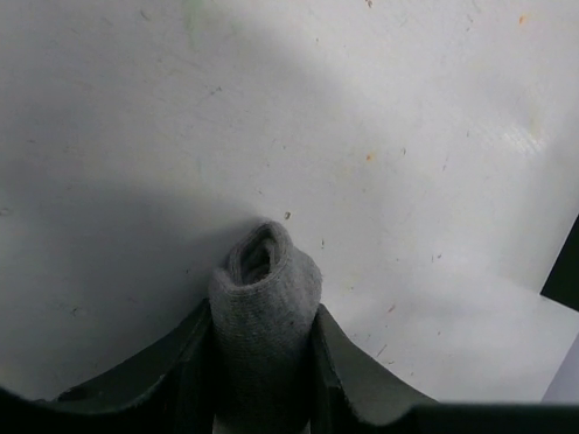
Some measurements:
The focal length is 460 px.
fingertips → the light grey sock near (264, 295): 2.6 centimetres
